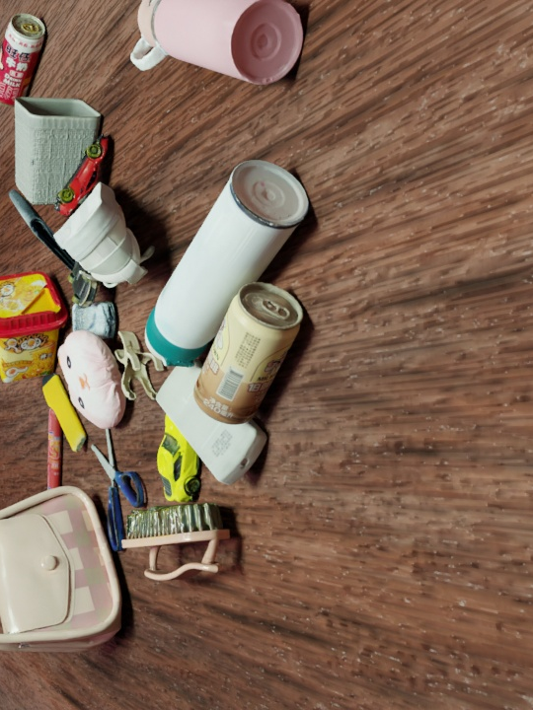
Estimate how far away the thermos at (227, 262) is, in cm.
78.8
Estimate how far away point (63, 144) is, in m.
1.08
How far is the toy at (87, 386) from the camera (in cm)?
108.9
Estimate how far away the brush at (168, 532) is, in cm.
87.1
